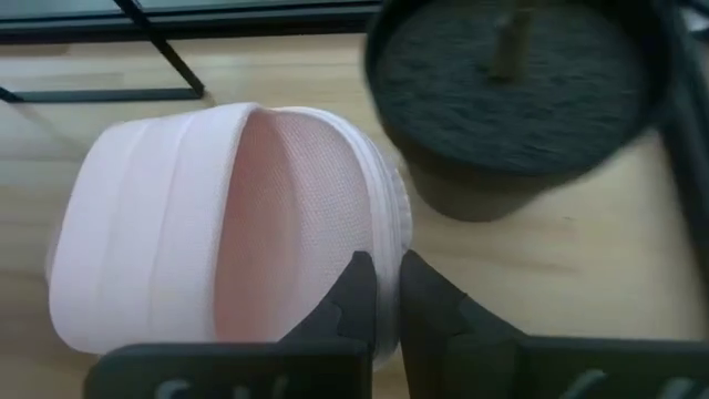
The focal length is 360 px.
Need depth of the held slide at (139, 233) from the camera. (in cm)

about 10.7 centimetres

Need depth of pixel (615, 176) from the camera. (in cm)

about 21.6 centimetres

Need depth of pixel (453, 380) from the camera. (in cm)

about 6.0 centimetres

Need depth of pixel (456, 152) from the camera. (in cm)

about 14.3 centimetres

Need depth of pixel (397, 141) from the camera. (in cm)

about 15.7 centimetres

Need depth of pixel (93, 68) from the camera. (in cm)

about 33.3 centimetres

